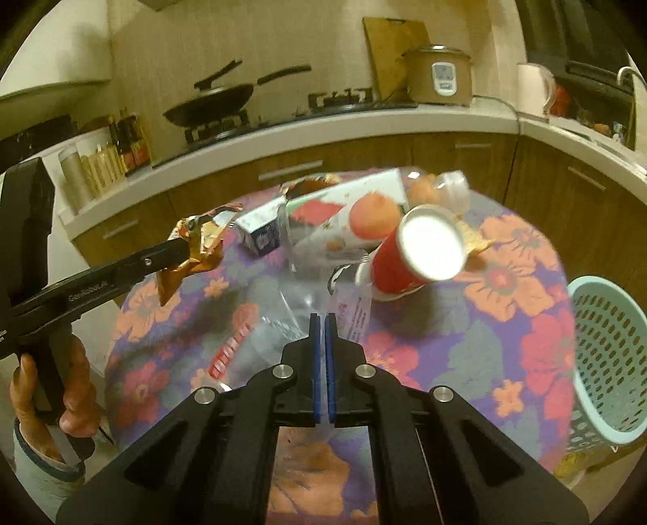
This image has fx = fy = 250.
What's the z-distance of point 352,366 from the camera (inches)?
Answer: It's 3in away.
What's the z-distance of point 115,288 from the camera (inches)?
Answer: It's 4in away.
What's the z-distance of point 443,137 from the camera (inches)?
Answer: It's 21in away.
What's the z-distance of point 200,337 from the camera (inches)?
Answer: It's 9in away.
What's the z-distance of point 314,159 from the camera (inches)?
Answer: It's 20in away.
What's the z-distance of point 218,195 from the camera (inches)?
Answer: It's 20in away.
